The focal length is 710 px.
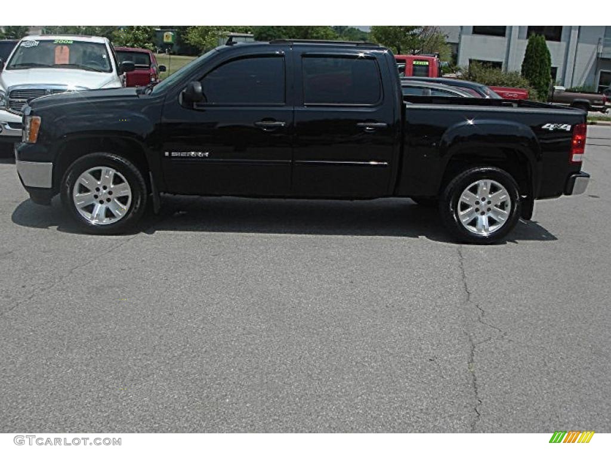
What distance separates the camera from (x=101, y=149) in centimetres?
726

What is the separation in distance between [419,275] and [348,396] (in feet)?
8.09

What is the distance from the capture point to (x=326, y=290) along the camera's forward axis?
574 centimetres

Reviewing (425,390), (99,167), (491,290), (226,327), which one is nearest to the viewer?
(425,390)

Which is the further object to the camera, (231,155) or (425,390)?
(231,155)

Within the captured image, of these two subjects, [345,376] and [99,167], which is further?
[99,167]

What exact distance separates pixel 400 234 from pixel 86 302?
11.9 feet

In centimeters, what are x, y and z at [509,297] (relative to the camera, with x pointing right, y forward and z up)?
(165, 574, -55)

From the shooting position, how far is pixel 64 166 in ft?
23.8

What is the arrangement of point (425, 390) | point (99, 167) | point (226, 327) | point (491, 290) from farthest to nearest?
point (99, 167)
point (491, 290)
point (226, 327)
point (425, 390)

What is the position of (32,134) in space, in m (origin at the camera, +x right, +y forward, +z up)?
(-2.75, 7.16, 0.96)

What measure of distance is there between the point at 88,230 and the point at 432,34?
1460 inches

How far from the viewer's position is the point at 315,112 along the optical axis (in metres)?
7.14

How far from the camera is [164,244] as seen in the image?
6.90 m

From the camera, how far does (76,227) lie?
24.3ft

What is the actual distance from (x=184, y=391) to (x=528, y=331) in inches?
98.4

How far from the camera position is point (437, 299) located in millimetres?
5621

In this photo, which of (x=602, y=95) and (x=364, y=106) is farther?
(x=602, y=95)

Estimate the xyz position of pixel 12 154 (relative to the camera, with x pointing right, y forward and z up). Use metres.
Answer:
(-5.09, 12.32, 1.30)

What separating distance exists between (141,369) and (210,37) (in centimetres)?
3066

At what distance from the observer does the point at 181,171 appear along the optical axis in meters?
7.19

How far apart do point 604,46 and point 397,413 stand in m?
46.0

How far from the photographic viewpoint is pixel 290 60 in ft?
23.6
